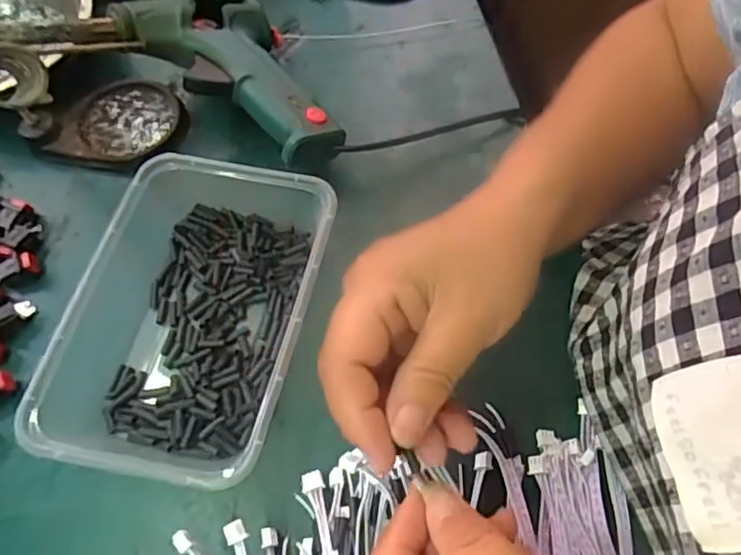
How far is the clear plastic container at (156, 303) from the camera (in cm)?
31.6
